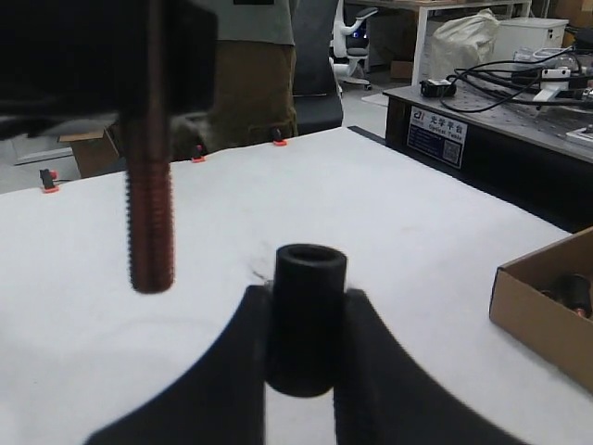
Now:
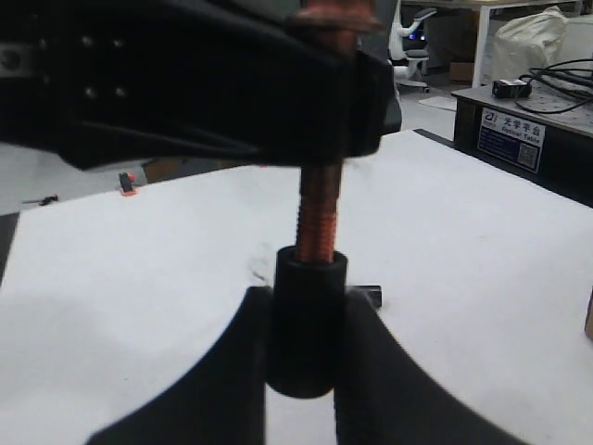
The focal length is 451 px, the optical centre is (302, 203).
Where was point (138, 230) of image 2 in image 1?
[58, 228]
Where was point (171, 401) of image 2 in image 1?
on the gripper
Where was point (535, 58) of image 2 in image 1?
[469, 58]
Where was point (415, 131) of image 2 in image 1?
[349, 127]
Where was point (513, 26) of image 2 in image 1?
[450, 27]
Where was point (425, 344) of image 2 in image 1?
hidden
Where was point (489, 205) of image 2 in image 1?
[413, 199]
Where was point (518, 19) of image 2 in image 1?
[454, 20]
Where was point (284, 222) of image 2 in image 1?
[215, 218]
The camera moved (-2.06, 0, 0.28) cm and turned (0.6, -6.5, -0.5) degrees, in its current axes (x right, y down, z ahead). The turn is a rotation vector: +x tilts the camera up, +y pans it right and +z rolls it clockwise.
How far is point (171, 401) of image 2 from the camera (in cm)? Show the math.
In image 1: it moves with the camera, so can't triangulate
Depth by eye: about 6.9 cm
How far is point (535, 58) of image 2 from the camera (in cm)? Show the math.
In image 1: (469, 58)
Lens distortion: small
Corrected for the turn = (469, 58) rotated by (-0.6, 6.5, 0.5) degrees = (531, 58)
Parallax in x = 531 - 535 = -4 px, too small to triangulate
Depth by eye: about 295.8 cm
